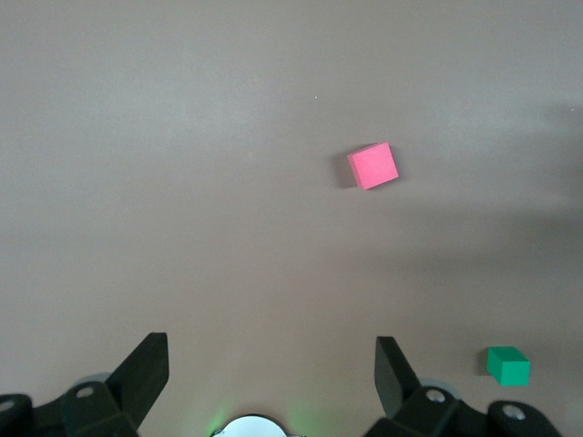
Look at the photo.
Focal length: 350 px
Q1. In your own frame, how far and which ways do you need to move to touch the pink cube in centimeters?
A1. 13.2 centimetres to the right; 12.1 centimetres up; 41.0 centimetres forward

